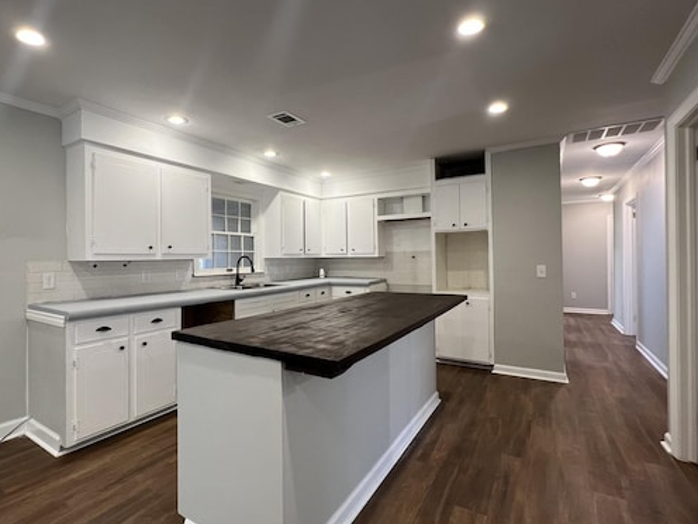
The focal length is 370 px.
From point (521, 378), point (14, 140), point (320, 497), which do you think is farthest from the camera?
point (521, 378)

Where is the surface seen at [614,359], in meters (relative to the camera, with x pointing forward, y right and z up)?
(4.92, 3.15, -1.17)

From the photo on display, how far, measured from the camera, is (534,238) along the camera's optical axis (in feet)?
13.6

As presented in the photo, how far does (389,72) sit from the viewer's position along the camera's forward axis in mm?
2411

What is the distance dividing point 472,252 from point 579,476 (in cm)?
293

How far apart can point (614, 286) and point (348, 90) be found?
7238mm

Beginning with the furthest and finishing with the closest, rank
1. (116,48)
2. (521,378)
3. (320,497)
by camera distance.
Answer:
(521,378), (116,48), (320,497)

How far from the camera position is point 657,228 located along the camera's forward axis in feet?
14.7

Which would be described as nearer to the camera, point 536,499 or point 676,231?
point 536,499

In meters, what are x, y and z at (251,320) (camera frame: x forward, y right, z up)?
(1.99, -0.54, -0.32)

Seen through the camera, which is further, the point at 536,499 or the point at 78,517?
the point at 536,499

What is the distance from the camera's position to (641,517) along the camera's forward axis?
6.68 ft

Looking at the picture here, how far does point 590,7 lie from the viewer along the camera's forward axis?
190cm

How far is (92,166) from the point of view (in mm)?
2675

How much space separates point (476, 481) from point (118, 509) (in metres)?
1.96

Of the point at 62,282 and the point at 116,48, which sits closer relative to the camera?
the point at 116,48

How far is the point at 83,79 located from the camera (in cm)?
225

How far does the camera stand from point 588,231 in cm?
817

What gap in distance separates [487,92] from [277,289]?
2.64m

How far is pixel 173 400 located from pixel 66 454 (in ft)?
2.59

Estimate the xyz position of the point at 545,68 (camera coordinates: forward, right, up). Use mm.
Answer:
(2486, 1216, 1226)

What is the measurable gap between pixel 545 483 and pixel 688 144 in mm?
2199

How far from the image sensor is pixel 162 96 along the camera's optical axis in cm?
256
